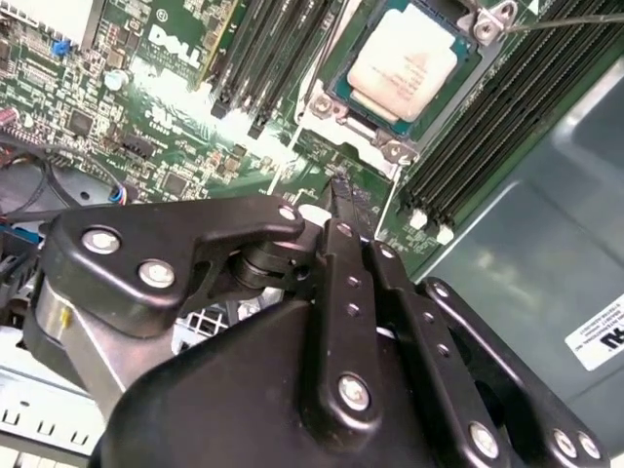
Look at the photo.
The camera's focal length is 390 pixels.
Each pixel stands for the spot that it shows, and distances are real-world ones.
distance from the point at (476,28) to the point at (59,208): 0.242 m
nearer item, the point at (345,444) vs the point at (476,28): The point at (345,444)
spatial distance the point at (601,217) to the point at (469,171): 0.072 m
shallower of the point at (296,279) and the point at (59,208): The point at (296,279)
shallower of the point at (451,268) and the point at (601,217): The point at (601,217)
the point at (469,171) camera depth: 0.221 m
